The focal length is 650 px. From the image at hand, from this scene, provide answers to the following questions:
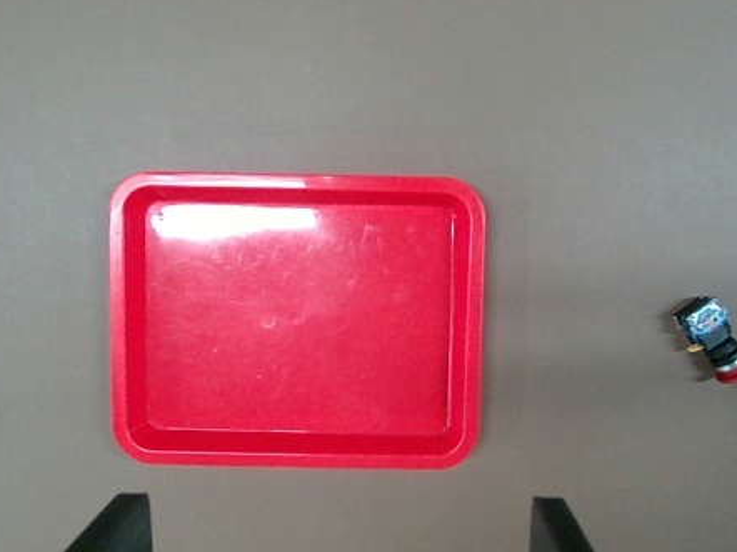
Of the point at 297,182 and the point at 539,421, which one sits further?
the point at 539,421

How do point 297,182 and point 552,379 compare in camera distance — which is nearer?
point 297,182

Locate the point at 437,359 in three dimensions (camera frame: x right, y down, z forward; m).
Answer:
(0.066, 0.079, 0.609)

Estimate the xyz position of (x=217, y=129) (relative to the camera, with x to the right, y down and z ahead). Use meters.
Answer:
(-0.138, -0.134, 0.599)

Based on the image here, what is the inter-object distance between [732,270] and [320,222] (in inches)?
15.50

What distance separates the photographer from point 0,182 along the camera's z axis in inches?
23.70

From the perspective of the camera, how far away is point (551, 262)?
605 millimetres

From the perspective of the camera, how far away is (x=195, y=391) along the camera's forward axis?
611mm

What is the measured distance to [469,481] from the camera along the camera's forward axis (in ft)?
2.025

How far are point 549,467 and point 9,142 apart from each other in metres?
0.592

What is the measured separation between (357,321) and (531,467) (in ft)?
0.723

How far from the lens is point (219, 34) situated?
59.4cm

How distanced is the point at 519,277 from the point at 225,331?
11.02 inches

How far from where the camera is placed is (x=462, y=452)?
1.923ft

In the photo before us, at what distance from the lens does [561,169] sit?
60.0 centimetres

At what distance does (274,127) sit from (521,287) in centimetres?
27.3

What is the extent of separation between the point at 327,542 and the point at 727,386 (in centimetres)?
41.7

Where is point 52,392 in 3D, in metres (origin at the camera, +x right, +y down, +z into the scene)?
(-0.299, 0.111, 0.613)

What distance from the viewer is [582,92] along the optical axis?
1.955 feet

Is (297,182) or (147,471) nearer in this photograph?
(297,182)

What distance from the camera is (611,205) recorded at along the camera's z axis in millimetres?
602
